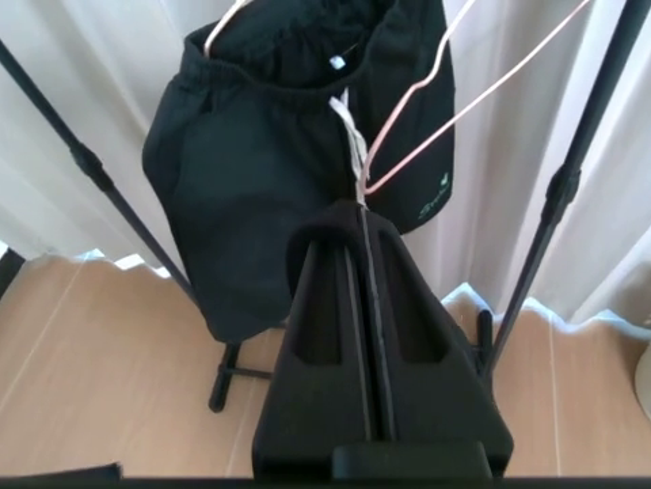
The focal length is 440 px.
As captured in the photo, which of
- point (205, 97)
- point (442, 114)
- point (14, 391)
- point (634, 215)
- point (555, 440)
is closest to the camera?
point (205, 97)

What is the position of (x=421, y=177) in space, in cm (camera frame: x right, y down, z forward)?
(16.5, -11.7, 77.1)

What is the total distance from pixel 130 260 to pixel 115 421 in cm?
60.3

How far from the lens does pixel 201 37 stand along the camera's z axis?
0.404 meters

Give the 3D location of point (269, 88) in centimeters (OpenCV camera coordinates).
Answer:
(-5.3, -14.6, 41.7)

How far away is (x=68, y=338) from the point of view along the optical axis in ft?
5.114

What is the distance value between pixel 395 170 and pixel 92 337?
134.0 centimetres

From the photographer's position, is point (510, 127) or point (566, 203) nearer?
point (566, 203)

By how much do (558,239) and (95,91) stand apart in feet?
3.641

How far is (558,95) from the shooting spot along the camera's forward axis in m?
0.686

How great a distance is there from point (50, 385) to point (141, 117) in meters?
1.060

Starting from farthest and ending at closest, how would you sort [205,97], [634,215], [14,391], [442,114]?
[14,391], [634,215], [442,114], [205,97]

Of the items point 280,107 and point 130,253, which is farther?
point 130,253

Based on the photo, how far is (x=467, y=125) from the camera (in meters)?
0.823

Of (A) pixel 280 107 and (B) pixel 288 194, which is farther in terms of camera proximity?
(B) pixel 288 194

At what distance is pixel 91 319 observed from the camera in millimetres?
1595

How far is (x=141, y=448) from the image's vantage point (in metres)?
1.293

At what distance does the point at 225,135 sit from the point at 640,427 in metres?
1.266

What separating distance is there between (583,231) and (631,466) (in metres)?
0.602

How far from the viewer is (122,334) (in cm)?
153.4

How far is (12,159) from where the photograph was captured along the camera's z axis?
1.212 meters

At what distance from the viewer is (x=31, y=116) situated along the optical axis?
1.039m

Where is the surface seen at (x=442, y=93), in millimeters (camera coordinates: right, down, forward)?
(185, -239, 701)
